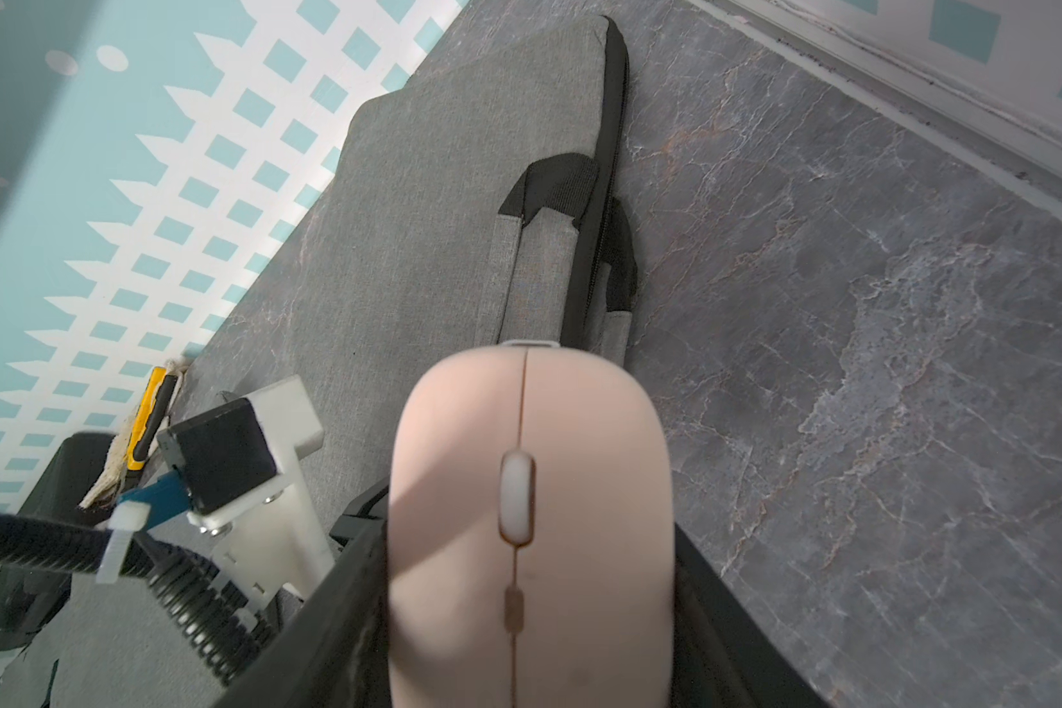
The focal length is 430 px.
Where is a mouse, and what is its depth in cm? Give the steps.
Pixel: (531, 511)
Endpoints: (387, 525), (673, 525)
Size in pixels = 673 - 387 = 286 px
Physical size ≈ 5.3 cm
Distance from the camera = focal length · physical size / size in pixels = 430 · 5.3 / 286 = 8.0 cm
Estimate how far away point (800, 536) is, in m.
0.180
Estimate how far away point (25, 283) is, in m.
0.503
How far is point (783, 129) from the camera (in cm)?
23.2
